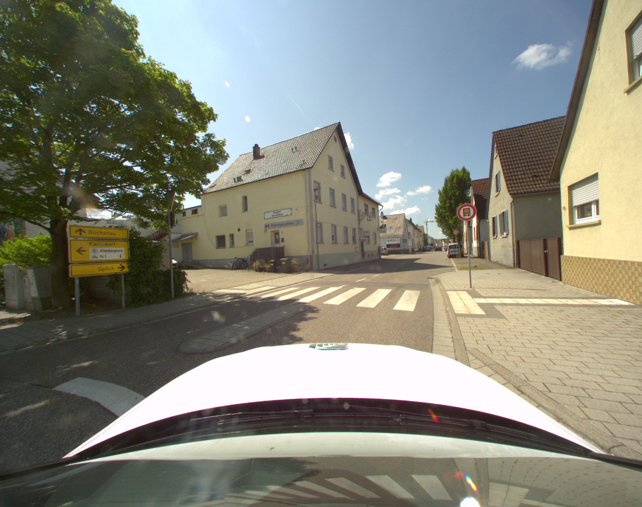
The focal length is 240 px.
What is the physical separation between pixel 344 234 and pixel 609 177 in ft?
63.7

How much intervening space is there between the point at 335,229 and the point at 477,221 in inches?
693

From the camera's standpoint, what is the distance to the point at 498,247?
17804 mm

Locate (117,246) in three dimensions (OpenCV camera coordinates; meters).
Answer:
(-6.55, -0.17, 7.58)

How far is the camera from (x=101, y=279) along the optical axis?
340 inches

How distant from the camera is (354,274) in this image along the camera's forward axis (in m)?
15.2

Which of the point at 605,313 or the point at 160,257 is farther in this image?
the point at 160,257

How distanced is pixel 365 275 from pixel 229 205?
51.4 feet

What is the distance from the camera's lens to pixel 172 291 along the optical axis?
29.9ft

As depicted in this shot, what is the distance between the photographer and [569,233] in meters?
7.80

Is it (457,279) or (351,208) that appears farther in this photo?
(351,208)

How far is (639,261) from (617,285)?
95cm

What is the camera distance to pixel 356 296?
25.1 ft

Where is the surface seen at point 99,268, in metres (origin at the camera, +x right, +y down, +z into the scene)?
(-6.73, 0.49, 7.16)

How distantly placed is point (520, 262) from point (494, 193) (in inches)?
298

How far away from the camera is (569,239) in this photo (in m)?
7.83

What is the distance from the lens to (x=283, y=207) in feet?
65.3

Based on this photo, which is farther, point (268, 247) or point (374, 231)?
point (374, 231)

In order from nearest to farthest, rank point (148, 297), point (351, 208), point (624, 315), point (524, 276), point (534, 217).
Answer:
point (624, 315), point (148, 297), point (524, 276), point (534, 217), point (351, 208)

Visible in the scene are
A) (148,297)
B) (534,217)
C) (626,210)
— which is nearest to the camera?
(626,210)

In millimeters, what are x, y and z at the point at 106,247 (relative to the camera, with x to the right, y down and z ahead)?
(-6681, -143, 7319)

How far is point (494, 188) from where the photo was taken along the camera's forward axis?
18429 mm

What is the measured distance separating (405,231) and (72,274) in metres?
55.9
